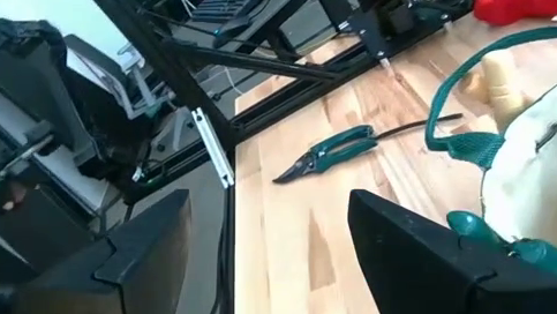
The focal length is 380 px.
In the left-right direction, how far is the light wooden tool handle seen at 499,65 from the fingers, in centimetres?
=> 14.6 centimetres right
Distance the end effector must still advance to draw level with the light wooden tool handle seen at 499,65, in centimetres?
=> 13.2 centimetres
